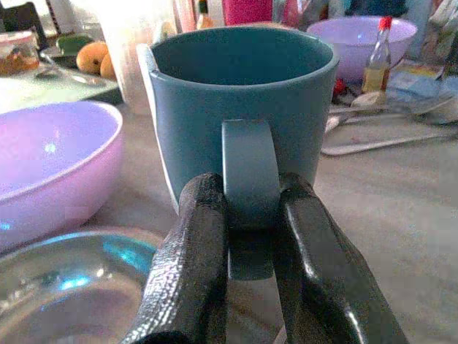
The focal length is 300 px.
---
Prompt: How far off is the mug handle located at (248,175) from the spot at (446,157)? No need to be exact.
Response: 22 centimetres

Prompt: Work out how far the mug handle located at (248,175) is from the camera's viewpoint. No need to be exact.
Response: 8 centimetres

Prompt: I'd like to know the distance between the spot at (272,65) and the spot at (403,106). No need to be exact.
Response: 22 centimetres

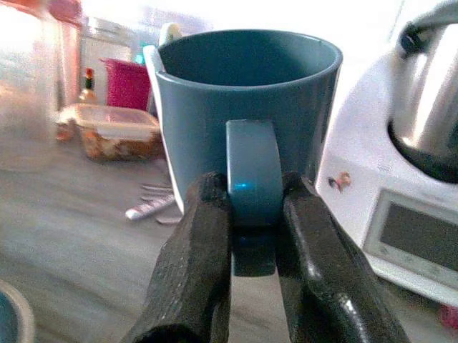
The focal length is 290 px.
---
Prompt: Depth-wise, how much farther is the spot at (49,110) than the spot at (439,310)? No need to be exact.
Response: 10 centimetres

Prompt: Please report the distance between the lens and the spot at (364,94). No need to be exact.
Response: 39 centimetres

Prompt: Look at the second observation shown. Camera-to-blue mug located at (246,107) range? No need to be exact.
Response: 9 centimetres

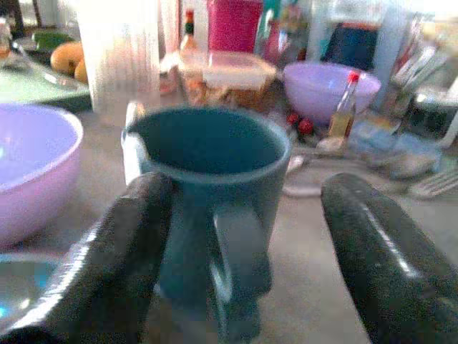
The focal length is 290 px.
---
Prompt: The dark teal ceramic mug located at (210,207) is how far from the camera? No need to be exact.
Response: 11 centimetres

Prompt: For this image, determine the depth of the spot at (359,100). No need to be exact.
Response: 36 centimetres

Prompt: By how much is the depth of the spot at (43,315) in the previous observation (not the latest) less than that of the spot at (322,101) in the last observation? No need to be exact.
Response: 17 centimetres

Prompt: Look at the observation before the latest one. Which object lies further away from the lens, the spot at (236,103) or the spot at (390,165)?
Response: The spot at (390,165)

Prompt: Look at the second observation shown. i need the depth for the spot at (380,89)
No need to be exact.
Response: 39 centimetres

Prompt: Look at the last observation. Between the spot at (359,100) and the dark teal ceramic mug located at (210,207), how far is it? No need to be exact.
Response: 32 centimetres

